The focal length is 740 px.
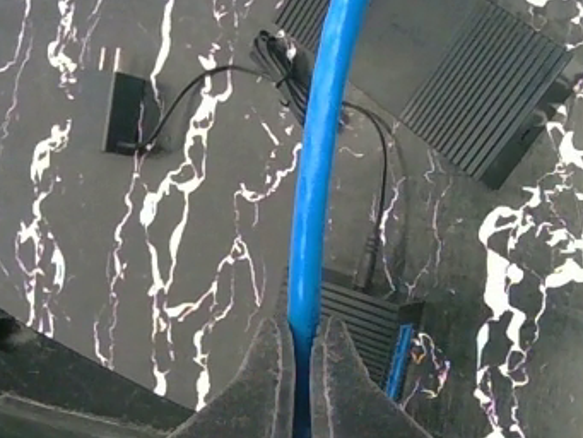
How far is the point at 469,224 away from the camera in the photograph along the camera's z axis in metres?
0.35

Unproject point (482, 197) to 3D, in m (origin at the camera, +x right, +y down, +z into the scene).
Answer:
(0.090, -0.010, 0.345)

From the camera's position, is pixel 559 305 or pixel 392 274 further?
pixel 392 274

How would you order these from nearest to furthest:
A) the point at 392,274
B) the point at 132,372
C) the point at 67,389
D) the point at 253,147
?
1. the point at 67,389
2. the point at 392,274
3. the point at 253,147
4. the point at 132,372

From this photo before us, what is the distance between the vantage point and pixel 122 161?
1.544 ft

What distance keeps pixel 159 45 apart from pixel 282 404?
390 mm

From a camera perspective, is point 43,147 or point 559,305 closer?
point 559,305

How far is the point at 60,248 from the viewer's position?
498mm

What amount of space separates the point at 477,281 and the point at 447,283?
15mm

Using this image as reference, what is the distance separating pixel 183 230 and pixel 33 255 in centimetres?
13.5

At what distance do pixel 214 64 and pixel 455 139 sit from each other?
0.553 ft

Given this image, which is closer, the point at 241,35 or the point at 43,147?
the point at 241,35

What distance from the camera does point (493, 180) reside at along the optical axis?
0.33 meters

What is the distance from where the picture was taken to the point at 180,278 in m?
0.44

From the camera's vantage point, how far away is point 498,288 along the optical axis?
0.34m

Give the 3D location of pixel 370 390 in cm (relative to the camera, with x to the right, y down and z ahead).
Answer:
(1.1, 2.4, 10.3)

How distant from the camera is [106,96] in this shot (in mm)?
450

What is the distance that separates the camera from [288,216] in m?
0.40

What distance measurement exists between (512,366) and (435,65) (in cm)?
14.1

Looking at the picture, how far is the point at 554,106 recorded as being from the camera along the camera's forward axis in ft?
1.08

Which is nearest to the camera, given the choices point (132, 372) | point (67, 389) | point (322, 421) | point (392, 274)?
point (322, 421)

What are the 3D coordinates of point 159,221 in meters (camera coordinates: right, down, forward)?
(-0.079, 0.002, 0.452)

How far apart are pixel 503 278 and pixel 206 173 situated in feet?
0.60
